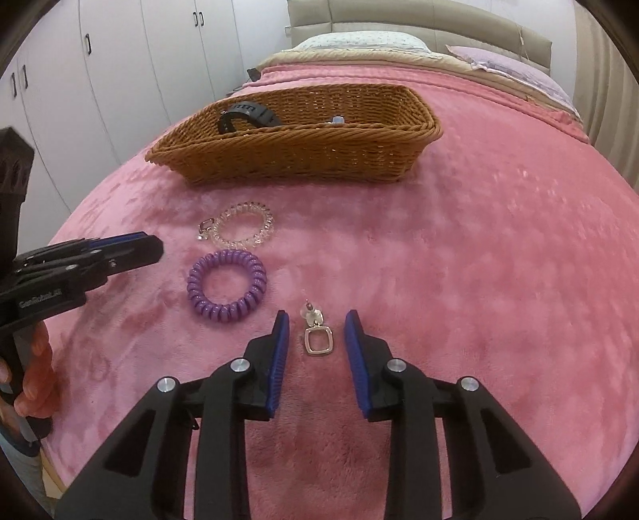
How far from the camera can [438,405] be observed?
0.062 metres

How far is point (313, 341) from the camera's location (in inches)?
4.70

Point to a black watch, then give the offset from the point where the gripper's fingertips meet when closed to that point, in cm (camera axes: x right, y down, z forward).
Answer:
(248, 114), offset (-6.3, -16.6, 5.6)

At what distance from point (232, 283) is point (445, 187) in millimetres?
197

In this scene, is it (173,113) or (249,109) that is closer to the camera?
(249,109)

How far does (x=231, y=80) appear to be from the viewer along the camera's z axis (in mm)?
1461

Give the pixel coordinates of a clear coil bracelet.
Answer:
[248, 225]

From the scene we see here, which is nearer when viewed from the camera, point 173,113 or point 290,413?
point 290,413

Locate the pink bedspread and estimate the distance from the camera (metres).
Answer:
(499,280), 0.129 metres

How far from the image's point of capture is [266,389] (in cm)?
6.9

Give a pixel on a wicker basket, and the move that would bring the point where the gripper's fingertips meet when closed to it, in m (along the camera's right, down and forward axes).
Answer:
(300, 159), offset (-0.017, -0.121, 0.067)

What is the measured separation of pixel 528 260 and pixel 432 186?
0.356 feet

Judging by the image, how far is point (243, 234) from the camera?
0.579ft

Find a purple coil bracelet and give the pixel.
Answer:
(226, 286)

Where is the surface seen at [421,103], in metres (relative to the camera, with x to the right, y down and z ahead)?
(0.104, -0.158, 0.195)

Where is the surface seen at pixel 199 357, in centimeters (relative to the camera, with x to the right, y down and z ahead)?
(-6.5, 5.3, 11.6)

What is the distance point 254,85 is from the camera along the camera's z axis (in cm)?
79.1

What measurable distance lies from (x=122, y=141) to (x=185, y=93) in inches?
21.78

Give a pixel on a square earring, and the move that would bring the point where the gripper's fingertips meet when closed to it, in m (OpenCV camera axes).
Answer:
[205,228], offset (-0.094, -0.063, 0.059)

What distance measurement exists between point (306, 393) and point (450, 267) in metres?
0.113

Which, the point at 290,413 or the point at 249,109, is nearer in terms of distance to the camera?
the point at 290,413

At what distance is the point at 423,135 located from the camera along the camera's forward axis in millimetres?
145

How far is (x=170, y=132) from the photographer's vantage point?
22.7cm
